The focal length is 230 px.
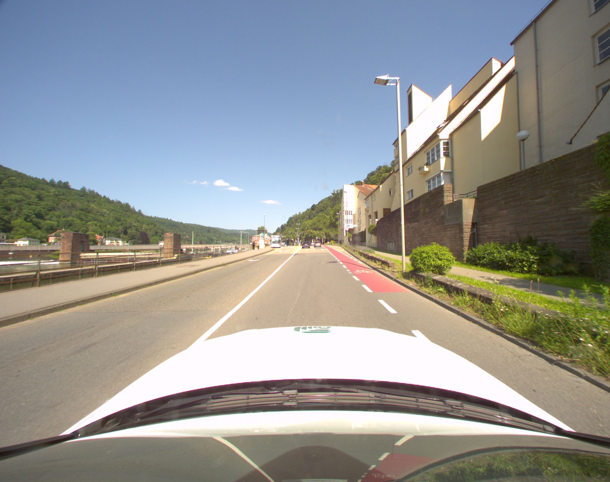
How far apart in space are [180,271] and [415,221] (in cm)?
1554

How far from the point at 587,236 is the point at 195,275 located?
14.3m

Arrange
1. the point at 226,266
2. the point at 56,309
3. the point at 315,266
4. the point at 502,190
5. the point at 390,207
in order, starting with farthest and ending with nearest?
the point at 390,207 → the point at 226,266 → the point at 315,266 → the point at 502,190 → the point at 56,309

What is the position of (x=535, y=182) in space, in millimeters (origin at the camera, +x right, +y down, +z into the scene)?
(8401, -2098, 8459)

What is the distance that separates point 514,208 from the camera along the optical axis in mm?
9351

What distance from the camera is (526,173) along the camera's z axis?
347 inches

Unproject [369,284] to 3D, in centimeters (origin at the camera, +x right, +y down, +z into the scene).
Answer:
(206, 152, 785)

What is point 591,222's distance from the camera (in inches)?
240

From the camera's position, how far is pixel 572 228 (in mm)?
7262

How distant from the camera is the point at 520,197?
29.6 ft

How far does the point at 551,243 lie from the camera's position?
7851 mm

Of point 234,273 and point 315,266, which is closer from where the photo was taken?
point 234,273

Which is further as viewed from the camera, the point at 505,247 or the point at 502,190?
the point at 502,190

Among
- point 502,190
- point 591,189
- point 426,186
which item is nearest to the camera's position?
point 591,189

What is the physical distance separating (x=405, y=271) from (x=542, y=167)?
600 centimetres

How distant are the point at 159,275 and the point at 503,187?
15.6 meters

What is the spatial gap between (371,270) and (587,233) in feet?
22.9

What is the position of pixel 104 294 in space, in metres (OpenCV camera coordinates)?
(-6.11, 1.62, 6.82)

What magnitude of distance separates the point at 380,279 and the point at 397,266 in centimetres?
258

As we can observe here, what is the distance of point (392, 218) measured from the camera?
74.1 feet

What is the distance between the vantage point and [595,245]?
19.9 feet

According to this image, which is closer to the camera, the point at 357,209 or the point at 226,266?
the point at 226,266

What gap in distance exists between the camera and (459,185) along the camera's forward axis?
1836 cm
